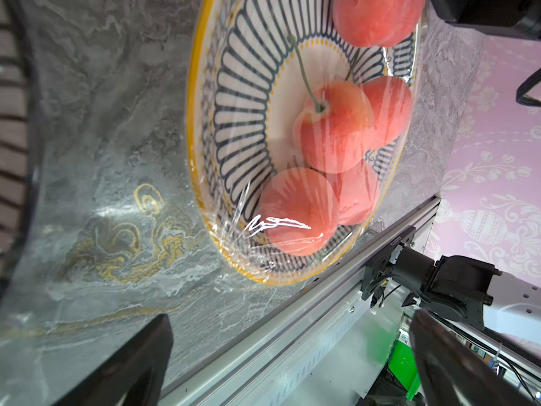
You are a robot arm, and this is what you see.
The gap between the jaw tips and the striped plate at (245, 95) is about 0.102 meters.
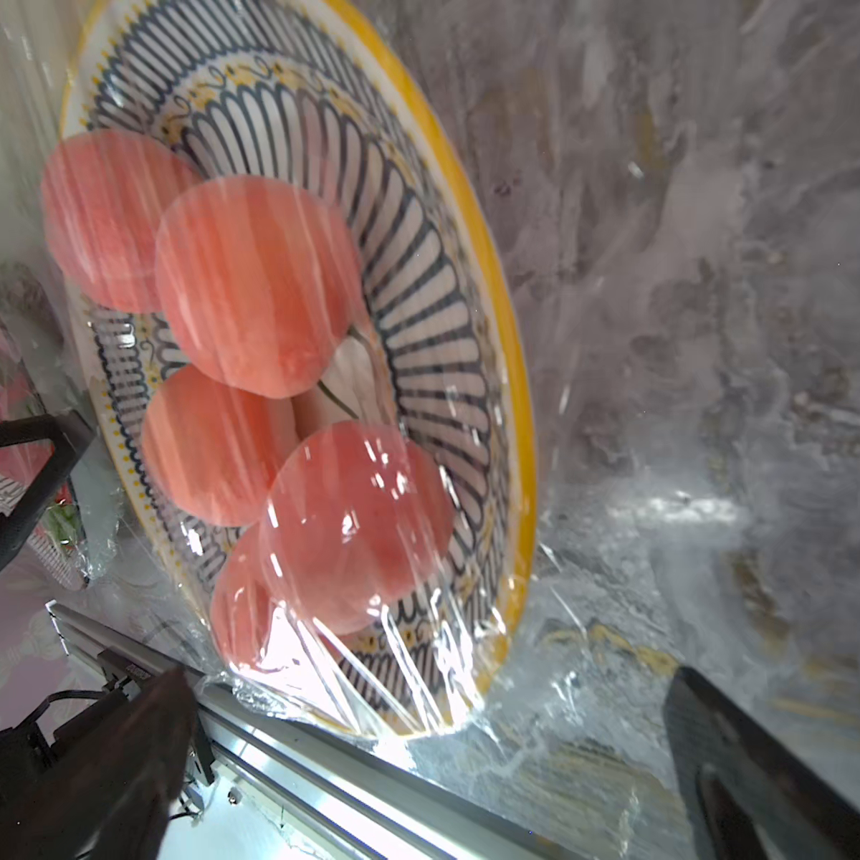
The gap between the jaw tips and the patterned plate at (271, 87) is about 0.143 meters.
